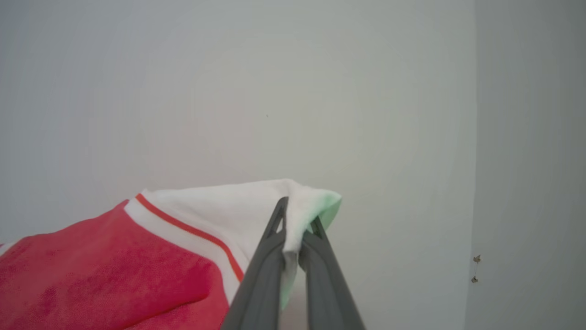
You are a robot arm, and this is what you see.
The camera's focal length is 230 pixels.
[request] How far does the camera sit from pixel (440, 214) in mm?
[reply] Around 294 mm.
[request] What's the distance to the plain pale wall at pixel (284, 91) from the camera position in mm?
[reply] Around 279 mm.
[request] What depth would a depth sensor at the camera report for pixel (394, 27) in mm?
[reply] Around 268 mm.
